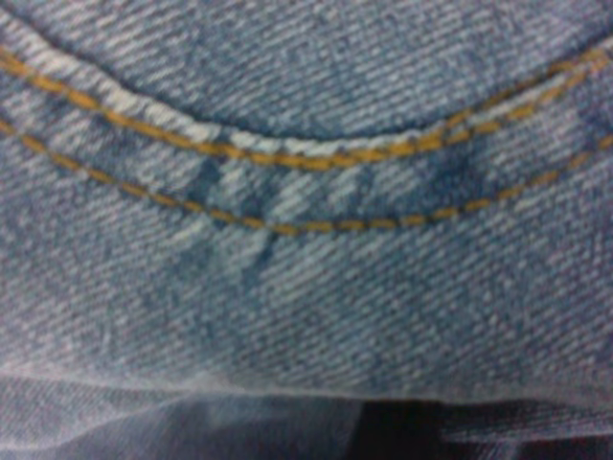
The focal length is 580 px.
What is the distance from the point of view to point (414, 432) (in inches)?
3.45

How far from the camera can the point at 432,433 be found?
88mm

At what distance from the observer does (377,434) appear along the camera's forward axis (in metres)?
0.087

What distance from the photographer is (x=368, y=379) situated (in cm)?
8.4
